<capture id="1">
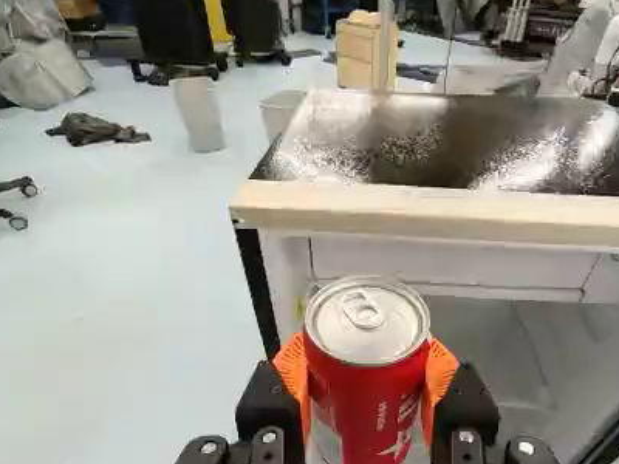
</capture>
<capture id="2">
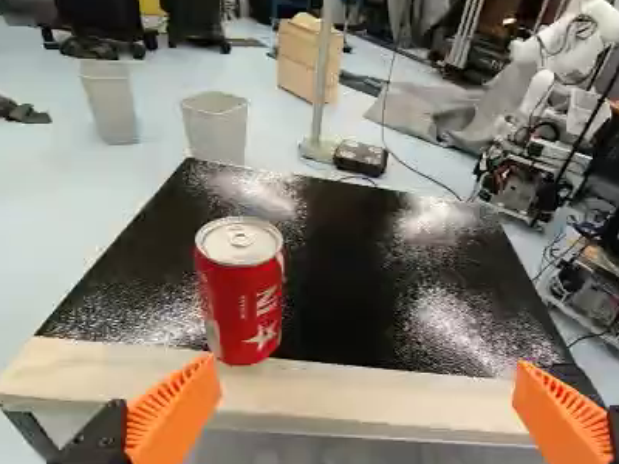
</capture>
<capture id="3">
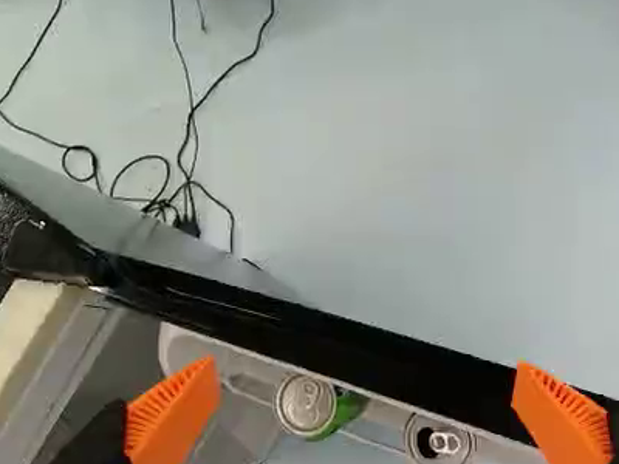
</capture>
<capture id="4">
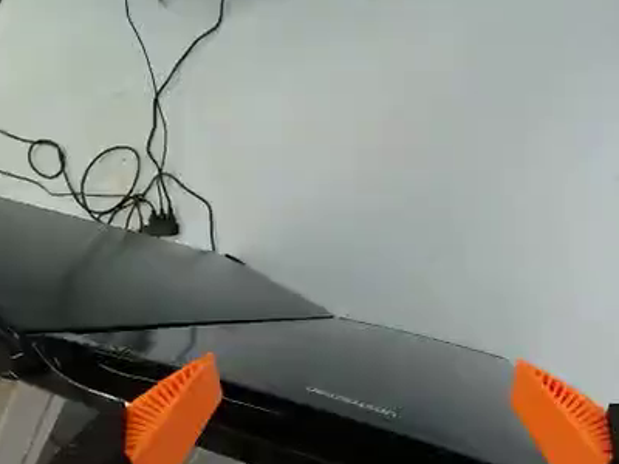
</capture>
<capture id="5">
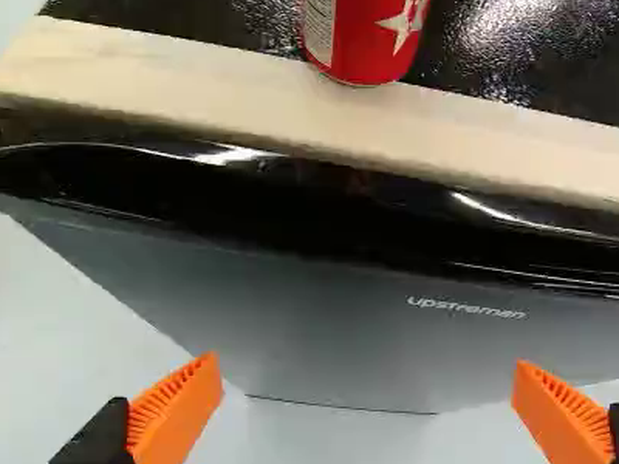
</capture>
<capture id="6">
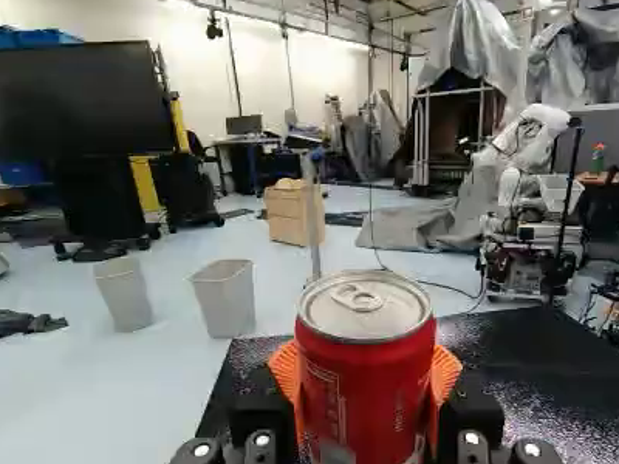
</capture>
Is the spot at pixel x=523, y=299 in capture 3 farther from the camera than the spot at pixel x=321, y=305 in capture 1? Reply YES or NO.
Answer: YES
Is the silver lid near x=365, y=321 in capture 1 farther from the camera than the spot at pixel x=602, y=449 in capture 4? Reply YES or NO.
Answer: YES
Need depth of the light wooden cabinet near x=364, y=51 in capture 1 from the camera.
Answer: 352cm
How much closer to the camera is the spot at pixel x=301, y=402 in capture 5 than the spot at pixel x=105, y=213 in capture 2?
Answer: 104cm
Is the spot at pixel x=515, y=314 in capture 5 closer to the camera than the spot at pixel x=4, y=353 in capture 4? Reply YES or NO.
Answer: YES
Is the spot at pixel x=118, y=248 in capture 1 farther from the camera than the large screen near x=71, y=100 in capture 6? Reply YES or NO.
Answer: NO
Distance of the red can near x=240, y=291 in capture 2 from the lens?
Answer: 27cm
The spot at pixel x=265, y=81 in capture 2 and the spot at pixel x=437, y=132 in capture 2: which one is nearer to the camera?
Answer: The spot at pixel x=437, y=132 in capture 2
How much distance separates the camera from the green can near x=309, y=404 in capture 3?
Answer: 29cm
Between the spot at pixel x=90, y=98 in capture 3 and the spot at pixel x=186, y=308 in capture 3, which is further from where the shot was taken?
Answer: The spot at pixel x=90, y=98 in capture 3
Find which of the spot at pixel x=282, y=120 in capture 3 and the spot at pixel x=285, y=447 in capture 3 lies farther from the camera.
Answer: The spot at pixel x=282, y=120 in capture 3
